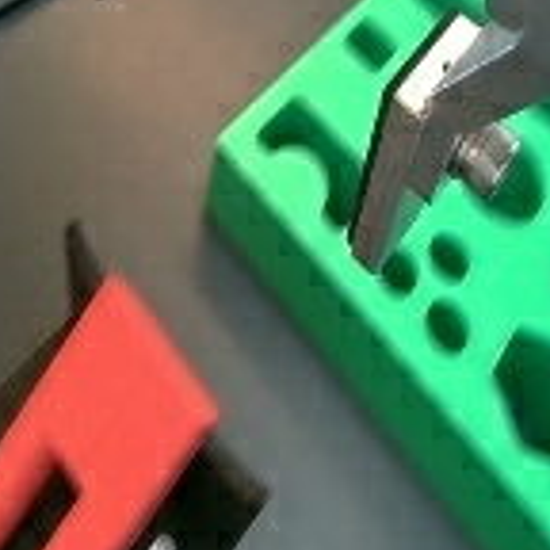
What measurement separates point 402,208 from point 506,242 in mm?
235

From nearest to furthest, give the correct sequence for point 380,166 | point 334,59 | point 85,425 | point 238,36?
point 380,166, point 85,425, point 334,59, point 238,36

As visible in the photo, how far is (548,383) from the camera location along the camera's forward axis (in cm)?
33.8

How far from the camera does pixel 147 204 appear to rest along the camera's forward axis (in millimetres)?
351

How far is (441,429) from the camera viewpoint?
302mm

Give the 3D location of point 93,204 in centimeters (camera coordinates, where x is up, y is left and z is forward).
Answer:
(3.1, 10.7, 34.2)

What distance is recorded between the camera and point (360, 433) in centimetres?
33.2

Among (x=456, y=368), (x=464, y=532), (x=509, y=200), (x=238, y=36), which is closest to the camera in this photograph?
(x=456, y=368)

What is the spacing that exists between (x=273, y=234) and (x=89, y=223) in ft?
0.351

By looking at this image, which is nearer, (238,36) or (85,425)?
(85,425)

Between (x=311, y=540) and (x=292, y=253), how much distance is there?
0.107 m

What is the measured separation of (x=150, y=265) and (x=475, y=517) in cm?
19.4

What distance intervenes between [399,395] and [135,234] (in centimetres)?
15.8

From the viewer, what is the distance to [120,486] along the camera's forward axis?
0.751 feet

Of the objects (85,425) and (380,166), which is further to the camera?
(85,425)

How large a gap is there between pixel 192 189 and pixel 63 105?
0.093 metres

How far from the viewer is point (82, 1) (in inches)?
15.57

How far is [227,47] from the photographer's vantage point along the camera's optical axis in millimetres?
412

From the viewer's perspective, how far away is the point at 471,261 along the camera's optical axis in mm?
329

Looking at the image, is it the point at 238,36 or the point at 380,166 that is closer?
the point at 380,166

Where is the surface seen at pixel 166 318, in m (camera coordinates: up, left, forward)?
(-0.018, 0.060, 0.328)

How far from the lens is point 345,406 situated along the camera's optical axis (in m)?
0.336

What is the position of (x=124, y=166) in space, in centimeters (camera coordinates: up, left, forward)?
(5.0, 9.3, 35.6)
